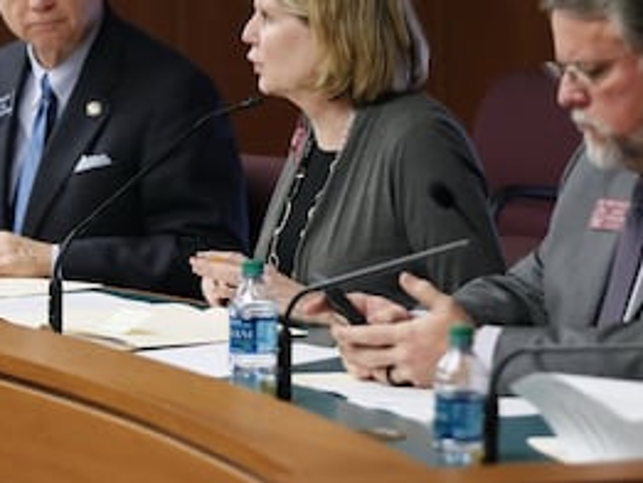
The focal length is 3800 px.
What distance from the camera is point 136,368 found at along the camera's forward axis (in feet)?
16.2

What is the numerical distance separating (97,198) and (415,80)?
1082mm

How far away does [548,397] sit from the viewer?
14.2 feet

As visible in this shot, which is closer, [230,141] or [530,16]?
[230,141]

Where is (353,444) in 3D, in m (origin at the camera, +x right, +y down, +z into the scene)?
(0.03, 0.22, 4.07)

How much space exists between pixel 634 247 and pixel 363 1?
1.27 m

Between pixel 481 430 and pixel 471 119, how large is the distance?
28.4 feet

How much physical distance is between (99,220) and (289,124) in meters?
5.17

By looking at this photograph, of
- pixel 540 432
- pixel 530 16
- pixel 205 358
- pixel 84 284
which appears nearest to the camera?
pixel 540 432

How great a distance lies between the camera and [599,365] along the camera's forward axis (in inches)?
203

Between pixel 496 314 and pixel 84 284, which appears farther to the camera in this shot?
pixel 84 284

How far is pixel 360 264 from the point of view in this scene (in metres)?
6.64

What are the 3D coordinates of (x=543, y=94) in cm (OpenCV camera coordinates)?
(63, -42, 1081)

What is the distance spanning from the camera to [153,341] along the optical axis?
590 centimetres

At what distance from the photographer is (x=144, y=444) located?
4625 mm

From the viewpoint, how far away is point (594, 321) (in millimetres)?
5711

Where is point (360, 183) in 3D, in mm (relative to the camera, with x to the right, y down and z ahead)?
(70, -102, 6699)

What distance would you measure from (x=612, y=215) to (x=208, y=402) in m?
1.36

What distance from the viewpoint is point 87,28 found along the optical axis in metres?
7.99

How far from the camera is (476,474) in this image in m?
3.81

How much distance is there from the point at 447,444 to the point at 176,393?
1.30ft

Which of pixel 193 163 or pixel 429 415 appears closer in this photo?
pixel 429 415

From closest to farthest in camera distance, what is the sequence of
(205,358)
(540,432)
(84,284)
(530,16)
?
(540,432) < (205,358) < (84,284) < (530,16)
